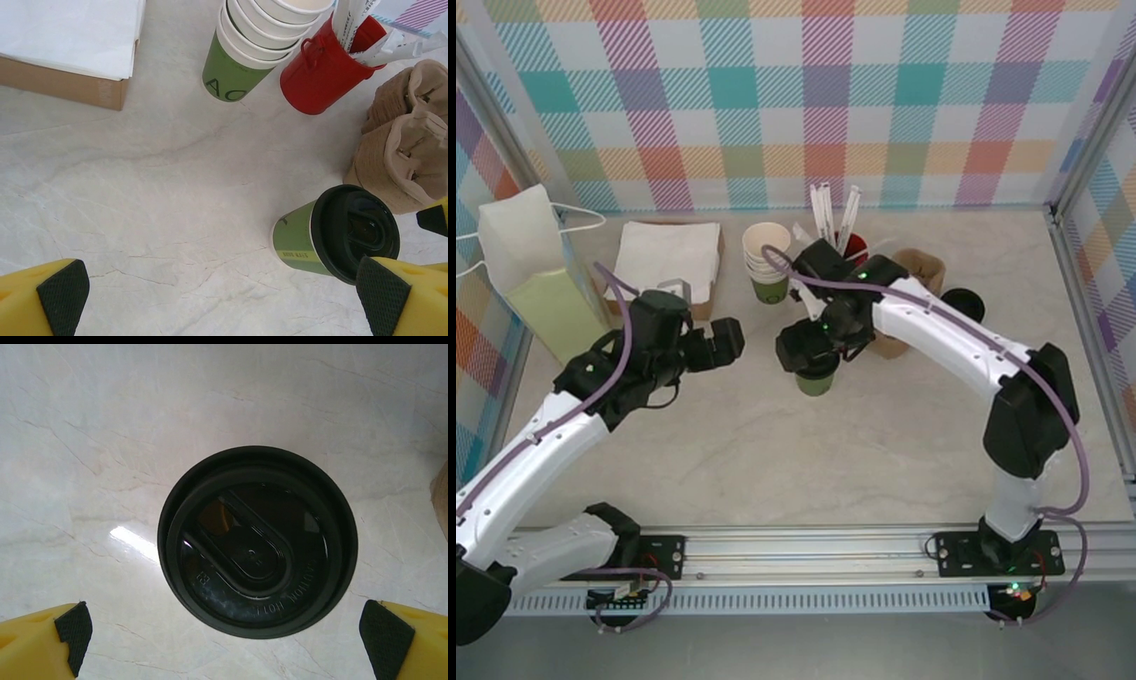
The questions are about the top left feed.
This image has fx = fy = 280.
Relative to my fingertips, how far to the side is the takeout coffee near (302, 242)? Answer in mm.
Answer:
Approximately 76mm right.
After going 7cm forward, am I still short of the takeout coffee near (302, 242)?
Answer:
yes
